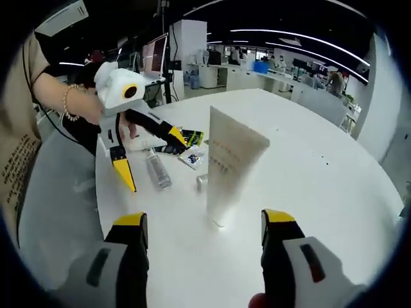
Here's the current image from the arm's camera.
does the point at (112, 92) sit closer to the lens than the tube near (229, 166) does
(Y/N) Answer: N
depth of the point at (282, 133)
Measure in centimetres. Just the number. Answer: 43.3
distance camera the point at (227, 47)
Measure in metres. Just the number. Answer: 3.991
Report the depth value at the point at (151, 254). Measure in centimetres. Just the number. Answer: 15.9
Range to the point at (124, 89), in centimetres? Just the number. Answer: 15.2
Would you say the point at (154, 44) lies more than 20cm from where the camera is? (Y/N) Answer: Y
